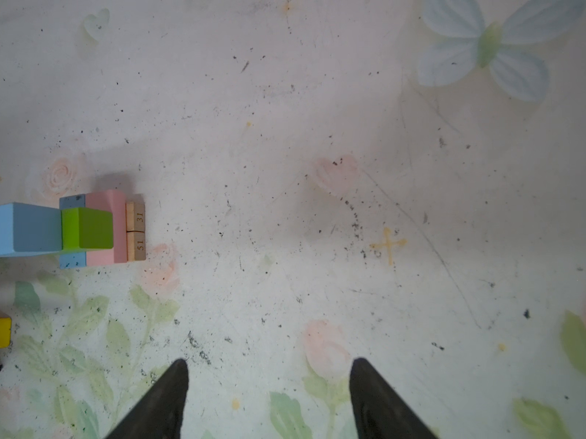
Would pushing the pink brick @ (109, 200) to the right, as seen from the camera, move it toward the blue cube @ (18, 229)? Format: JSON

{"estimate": "no"}

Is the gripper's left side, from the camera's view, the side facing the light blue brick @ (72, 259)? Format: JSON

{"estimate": "yes"}

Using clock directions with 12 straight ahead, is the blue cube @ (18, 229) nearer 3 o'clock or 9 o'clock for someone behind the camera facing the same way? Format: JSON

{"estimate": "9 o'clock"}

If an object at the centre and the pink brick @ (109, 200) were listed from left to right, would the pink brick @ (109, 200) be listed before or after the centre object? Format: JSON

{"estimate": "before"}

